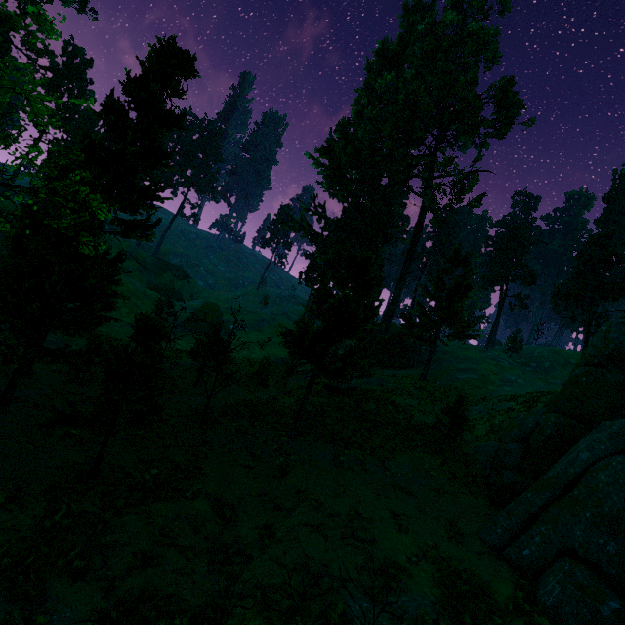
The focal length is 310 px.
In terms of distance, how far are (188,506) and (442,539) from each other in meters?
9.49

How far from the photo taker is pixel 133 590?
7.68 metres

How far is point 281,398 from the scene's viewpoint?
90.1 feet

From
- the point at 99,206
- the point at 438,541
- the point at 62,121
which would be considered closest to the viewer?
the point at 438,541

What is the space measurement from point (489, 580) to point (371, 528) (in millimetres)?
3869

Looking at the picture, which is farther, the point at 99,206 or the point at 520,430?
the point at 520,430

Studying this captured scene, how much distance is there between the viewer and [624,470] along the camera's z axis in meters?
11.2

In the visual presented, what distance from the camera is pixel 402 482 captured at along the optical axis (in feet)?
50.2

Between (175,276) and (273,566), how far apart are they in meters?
68.0

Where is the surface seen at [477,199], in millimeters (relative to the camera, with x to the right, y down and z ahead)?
(19187, -13152, 36438)

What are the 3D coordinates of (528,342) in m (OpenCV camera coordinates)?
(51.83, 7.14, 74.88)

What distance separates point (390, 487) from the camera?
48.2 ft

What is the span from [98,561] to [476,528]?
44.5ft

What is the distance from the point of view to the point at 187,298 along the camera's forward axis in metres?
65.8

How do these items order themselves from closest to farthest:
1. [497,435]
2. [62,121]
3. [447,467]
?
[447,467] → [497,435] → [62,121]

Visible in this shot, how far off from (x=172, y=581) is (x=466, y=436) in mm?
22100

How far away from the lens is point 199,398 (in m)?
25.3

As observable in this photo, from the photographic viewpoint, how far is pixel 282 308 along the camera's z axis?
77.4 metres

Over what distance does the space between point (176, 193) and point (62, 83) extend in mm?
27495

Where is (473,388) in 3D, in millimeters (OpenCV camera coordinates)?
(18779, 8847, 36531)

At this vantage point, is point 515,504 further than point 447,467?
No

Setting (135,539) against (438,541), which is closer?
(135,539)

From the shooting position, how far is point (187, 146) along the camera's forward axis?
73.2m
